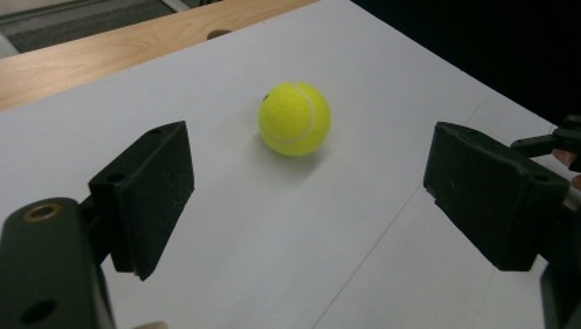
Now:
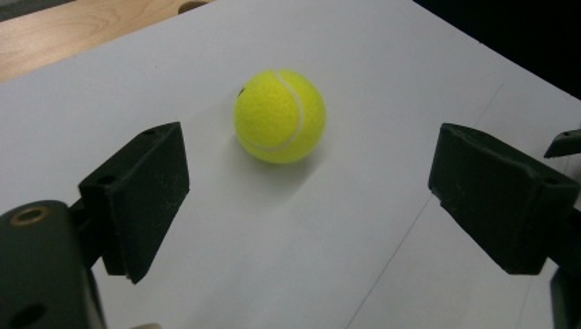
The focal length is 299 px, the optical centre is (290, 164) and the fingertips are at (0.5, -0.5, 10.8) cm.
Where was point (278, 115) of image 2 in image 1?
[295, 114]
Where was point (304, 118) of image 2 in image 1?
[315, 118]
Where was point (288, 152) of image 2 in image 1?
[302, 145]
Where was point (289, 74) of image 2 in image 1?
[304, 84]
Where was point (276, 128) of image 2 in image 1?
[293, 124]
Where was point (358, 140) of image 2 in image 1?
[357, 143]
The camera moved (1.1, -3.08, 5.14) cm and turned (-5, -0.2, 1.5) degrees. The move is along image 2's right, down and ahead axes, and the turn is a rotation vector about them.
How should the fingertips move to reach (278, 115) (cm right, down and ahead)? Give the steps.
Same point in image 1: (295, 114)
Lens distortion: small
With the camera's turn undone = (295, 114) rotated by (5, 0.2, -1.5) degrees = (294, 87)
Disparity in y = 87 − 115 = -28 px
Pixels from centre = 87 − 164 = -77 px
Depth = (focal length × move down − pixels from centre × move ahead) / disparity = (299 × (-3.08) − (-77) × 5.14) / (-28) = (-920.92 − (-395.78)) / (-28) = -525.14 / (-28) = 18.8 cm
Right of the camera = (x − centre x) × depth / focal length = (278 − 290) × 18.8 / 299 = -0.8 cm
Down from the camera = (y − centre y) × depth / focal length = (115 − 164) × 18.8 / 299 = -3.1 cm
Offset = (right, down, depth) − fingertips = (-0.8, -3.1, 18.8) − (0.5, -0.5, 10.8) = (-1.3, -2.6, 8.0) cm
Would the fingertips close on that exact spot? no
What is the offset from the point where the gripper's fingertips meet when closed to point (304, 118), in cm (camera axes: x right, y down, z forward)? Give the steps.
Same point in image 1: (315, 118)
Lens distortion: small
With the camera's turn undone = (315, 118) rotated by (5, 0.2, -1.5) degrees = (315, 90)
Disparity in y = 90 − 118 = -28 px
Pixels from centre = 90 − 164 = -74 px
Depth = (focal length × move down − pixels from centre × move ahead) / disparity = (299 × (-3.08) − (-74) × 5.14) / (-28) = (-920.92 − (-380.36)) / (-28) = -540.56 / (-28) = 19.3 cm
Right of the camera = (x − centre x) × depth / focal length = (304 − 290) × 19.3 / 299 = 0.9 cm
Down from the camera = (y − centre y) × depth / focal length = (118 − 164) × 19.3 / 299 = -3.0 cm
Offset = (right, down, depth) − fingertips = (0.9, -3.0, 19.3) − (0.5, -0.5, 10.8) = (0.4, -2.5, 8.5) cm
Would the fingertips close on that exact spot? no
